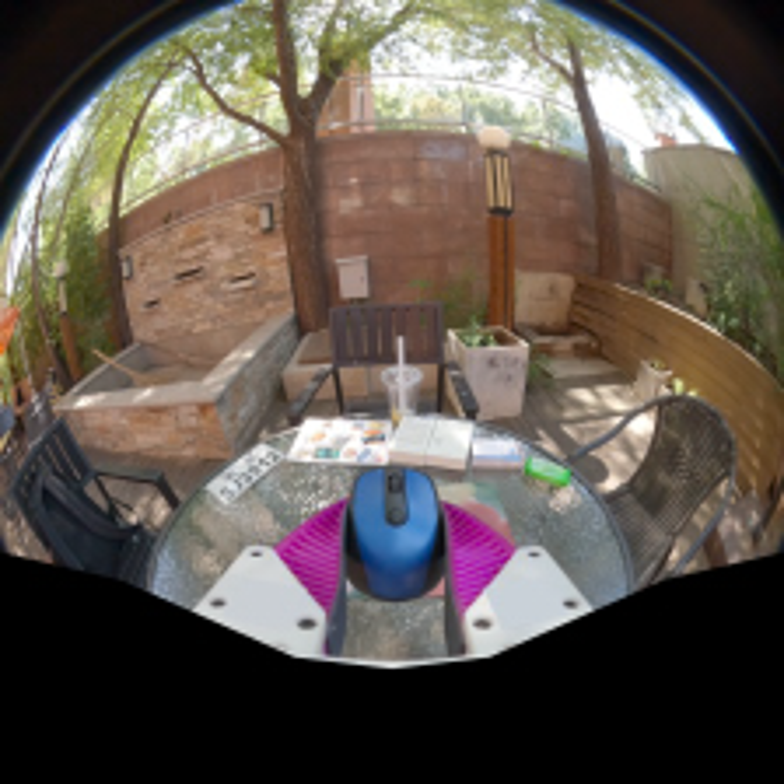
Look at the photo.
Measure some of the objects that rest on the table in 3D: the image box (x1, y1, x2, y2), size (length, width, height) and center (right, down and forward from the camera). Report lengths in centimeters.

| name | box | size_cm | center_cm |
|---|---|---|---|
| green plastic object | [525, 458, 570, 486] | [9.1, 4.0, 1.8] | [28.1, 14.8, 49.4] |

